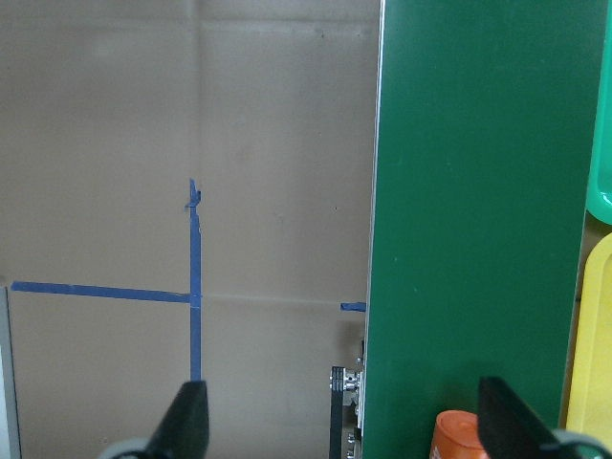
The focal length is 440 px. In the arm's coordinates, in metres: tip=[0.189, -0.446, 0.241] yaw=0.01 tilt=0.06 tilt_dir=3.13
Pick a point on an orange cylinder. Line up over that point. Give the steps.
Orange cylinder: at (460, 426)
Where the gripper would land: (337, 263)
Offset right in the picture ≈ 0.088 m
Offset up in the picture ≈ -0.107 m
Picture right, in the arm's axes = (cos(yaw), sin(yaw)) = (cos(0.01), sin(0.01)) = (1.000, 0.010)
Picture up, in the arm's axes = (-sin(yaw), cos(yaw)) = (-0.010, 1.000)
Move = offset right × picture right + offset up × picture up = 0.088 × (1.000, 0.010) + (-0.107) × (-0.010, 1.000) = (0.089, -0.106) m
Goal = tip + move = (0.189, -0.446) + (0.089, -0.106) = (0.278, -0.552) m
Length of the move = √(0.089² + (-0.106)²) = 0.138 m
Lined up already (within 0.02 m)? 0.138 ≥ 0.02, so no
